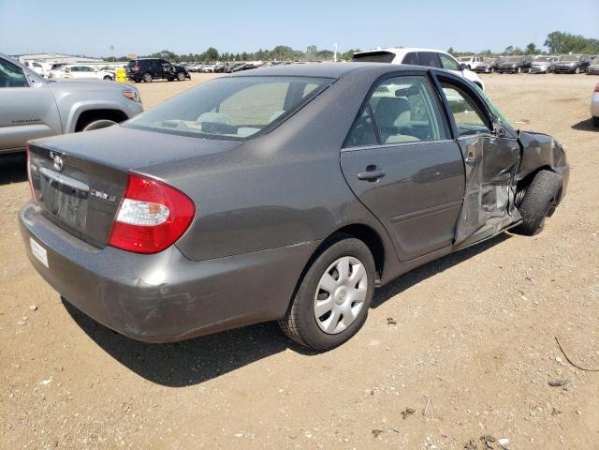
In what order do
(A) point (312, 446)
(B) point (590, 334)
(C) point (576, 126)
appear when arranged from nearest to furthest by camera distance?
(A) point (312, 446) < (B) point (590, 334) < (C) point (576, 126)

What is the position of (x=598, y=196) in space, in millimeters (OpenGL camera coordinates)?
(3872, 370, -6332)

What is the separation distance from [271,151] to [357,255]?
86 cm

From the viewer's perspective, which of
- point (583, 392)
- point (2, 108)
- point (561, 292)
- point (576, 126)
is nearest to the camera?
point (583, 392)

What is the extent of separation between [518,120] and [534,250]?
9154mm

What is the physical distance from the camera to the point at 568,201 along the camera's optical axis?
621cm

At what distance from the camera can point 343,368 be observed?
113 inches

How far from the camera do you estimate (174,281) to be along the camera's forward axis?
85.4 inches

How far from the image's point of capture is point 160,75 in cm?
3738

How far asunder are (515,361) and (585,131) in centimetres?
1029

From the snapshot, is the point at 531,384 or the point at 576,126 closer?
the point at 531,384

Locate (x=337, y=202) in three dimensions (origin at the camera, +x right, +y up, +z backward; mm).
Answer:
(209, 127, -2701)

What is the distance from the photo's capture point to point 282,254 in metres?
2.50

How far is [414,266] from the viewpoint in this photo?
3469 mm

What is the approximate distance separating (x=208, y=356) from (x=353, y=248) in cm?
109

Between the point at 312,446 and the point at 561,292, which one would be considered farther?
the point at 561,292

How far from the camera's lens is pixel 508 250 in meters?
4.68

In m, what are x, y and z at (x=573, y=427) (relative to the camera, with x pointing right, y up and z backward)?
(1.36, -1.01, -2.44)

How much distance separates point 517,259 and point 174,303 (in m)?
3.42

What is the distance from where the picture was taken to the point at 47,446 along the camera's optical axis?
2.24 meters

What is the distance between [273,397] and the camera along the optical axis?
2613 mm

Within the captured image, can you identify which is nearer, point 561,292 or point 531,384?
point 531,384

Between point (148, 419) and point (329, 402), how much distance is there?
0.92 meters
